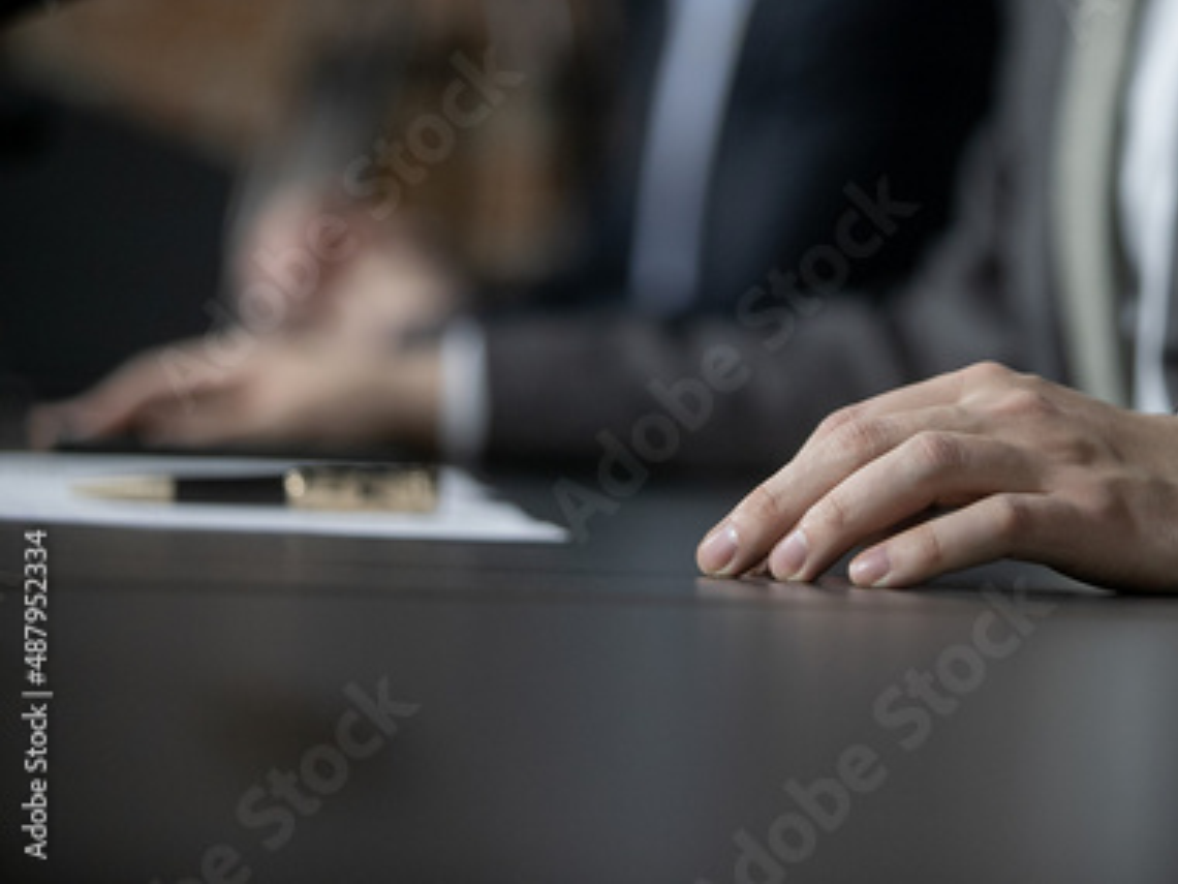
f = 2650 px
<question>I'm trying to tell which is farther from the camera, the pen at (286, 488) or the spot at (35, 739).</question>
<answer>pen at (286, 488)</answer>
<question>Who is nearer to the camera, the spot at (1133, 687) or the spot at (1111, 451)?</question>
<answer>spot at (1133, 687)</answer>
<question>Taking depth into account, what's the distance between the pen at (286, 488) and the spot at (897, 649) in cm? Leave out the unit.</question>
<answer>36.7</answer>
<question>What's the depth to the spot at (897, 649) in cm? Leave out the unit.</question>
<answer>64.5</answer>
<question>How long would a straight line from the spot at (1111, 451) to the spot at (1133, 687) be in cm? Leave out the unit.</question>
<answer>20.1</answer>
